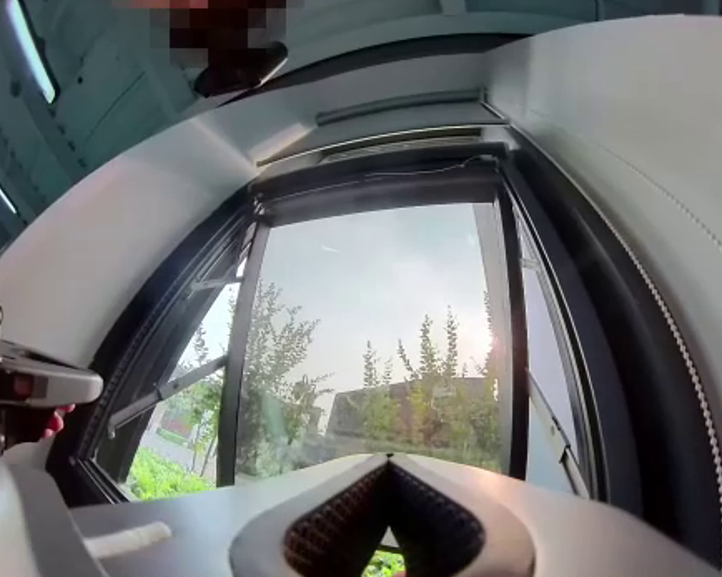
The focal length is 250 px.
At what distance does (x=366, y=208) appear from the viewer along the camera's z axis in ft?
2.189

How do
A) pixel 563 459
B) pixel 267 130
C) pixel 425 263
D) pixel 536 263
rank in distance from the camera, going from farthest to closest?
pixel 267 130 > pixel 425 263 > pixel 536 263 > pixel 563 459

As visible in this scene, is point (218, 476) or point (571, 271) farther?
point (218, 476)

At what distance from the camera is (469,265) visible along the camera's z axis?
524 millimetres

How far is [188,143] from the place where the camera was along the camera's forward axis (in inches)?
21.37

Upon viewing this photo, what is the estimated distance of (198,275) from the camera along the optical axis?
1.824 feet

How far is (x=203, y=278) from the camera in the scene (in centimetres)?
57.6

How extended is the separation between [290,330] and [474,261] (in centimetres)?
46.0

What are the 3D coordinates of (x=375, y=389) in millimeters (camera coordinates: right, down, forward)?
(27, 207, 491)

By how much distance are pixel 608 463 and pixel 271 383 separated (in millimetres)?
628

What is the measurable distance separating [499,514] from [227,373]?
68.5 centimetres

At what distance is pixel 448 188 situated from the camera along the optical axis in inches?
22.54

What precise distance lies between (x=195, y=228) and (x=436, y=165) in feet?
1.916

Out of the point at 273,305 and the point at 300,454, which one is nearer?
the point at 300,454

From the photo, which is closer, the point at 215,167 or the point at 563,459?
the point at 563,459

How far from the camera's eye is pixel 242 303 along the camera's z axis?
0.664m

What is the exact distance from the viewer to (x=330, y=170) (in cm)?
64.9

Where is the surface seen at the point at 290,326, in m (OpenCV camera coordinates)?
(-0.176, 0.092, 0.619)

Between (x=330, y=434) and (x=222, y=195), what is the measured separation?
0.670m

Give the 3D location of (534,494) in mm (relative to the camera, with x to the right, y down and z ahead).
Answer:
(53, 62, 51)

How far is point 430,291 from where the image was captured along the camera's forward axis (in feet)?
1.743

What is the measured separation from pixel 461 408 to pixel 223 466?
0.595 metres

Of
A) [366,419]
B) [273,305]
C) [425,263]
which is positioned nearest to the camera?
[366,419]
